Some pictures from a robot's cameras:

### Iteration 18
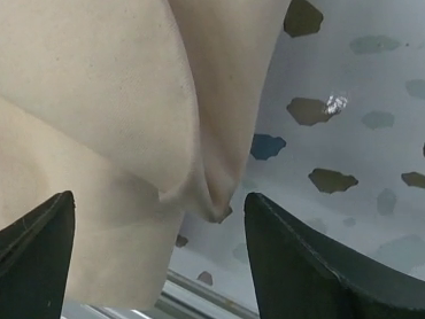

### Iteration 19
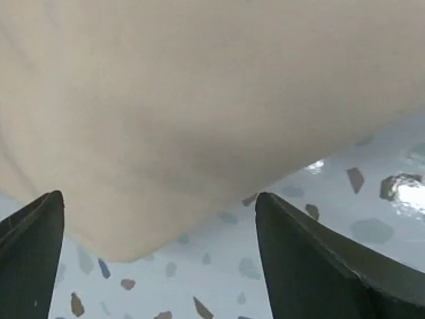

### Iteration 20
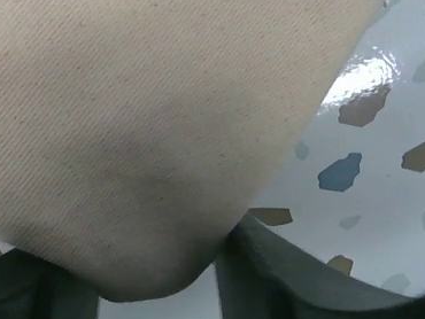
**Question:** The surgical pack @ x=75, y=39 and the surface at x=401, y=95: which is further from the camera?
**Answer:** The surface at x=401, y=95

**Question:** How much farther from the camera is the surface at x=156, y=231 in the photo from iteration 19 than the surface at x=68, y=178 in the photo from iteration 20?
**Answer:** 0.158 metres

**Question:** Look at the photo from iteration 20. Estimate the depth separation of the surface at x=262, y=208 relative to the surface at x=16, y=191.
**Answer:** Around 0.093 metres

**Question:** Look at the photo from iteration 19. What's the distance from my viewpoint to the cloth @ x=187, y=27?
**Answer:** Around 0.188 metres

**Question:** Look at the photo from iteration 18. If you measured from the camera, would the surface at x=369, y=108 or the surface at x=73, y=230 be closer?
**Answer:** The surface at x=73, y=230

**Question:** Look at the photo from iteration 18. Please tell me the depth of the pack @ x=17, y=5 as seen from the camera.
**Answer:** Around 0.144 metres

